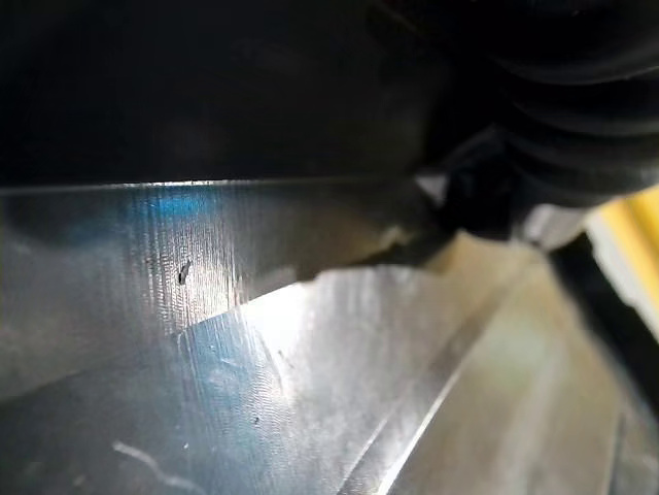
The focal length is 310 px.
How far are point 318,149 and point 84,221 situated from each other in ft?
0.143

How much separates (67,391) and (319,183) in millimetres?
61

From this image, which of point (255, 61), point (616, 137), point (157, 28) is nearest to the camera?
point (157, 28)

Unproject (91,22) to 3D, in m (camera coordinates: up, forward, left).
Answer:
(0.027, 0.035, 0.029)

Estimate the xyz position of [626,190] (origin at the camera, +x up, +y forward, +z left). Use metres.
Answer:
(0.014, 0.065, -0.061)

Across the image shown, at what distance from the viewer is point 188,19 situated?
4.3cm

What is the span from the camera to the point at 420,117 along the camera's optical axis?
0.251 ft

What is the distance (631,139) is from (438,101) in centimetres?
3.9

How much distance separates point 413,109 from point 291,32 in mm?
37

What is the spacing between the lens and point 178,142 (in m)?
0.053

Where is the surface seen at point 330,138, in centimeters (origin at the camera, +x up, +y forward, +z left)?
(2.5, 6.5, 0.2)

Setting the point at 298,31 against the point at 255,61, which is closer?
the point at 298,31

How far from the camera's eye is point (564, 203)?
0.080m

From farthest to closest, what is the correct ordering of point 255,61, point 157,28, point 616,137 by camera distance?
point 255,61 → point 616,137 → point 157,28

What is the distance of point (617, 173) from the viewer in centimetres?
6.3

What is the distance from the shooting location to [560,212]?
8.5 cm

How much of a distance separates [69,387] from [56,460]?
1.0 centimetres

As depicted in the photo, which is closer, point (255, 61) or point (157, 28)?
point (157, 28)

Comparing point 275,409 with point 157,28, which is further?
point 275,409

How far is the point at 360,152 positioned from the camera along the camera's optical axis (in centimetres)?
7.5

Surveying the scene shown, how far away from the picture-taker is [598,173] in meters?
0.066

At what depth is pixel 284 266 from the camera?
0.070m
